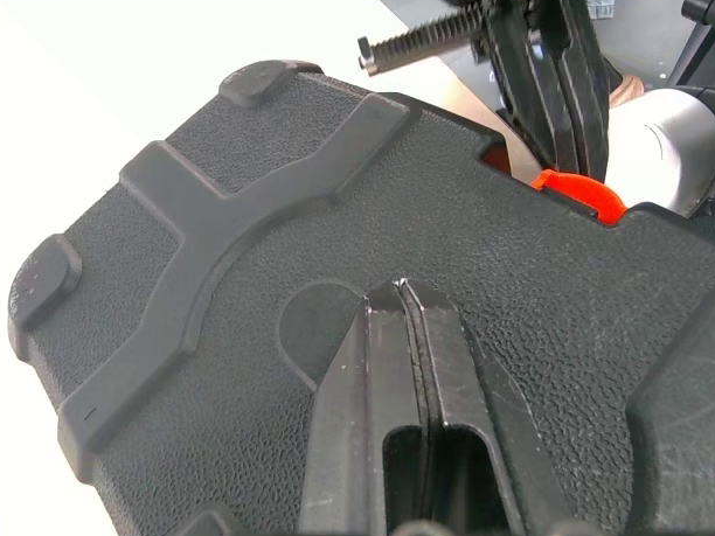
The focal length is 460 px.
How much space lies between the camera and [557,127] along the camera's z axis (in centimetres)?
14.7

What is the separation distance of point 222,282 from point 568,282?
0.09 metres

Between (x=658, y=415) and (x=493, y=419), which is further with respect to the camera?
(x=658, y=415)

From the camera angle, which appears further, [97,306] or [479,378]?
[97,306]

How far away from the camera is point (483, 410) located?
0.06 metres

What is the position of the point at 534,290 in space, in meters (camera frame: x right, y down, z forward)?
(0.040, 0.005, 0.103)

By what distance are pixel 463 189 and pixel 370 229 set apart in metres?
0.03

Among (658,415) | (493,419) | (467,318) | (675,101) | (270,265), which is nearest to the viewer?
(493,419)

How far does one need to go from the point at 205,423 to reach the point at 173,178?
8.6 centimetres

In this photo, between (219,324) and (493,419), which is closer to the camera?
(493,419)

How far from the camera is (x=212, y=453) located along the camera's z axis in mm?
102

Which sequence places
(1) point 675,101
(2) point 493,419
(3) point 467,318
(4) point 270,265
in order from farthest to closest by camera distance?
(1) point 675,101, (4) point 270,265, (3) point 467,318, (2) point 493,419

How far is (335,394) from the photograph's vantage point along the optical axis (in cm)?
6.6

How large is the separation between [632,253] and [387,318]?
0.206 feet

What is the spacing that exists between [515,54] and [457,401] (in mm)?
122

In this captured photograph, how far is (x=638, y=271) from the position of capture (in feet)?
0.33

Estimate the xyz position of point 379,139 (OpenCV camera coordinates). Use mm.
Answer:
(6, -38, 137)

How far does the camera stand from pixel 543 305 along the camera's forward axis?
10.1 cm

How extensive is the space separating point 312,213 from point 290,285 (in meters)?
0.03

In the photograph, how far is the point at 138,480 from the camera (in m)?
0.10

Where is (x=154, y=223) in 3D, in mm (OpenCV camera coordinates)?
(-65, -14, 148)

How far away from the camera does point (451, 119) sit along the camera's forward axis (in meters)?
0.13

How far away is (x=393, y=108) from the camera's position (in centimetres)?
14.2
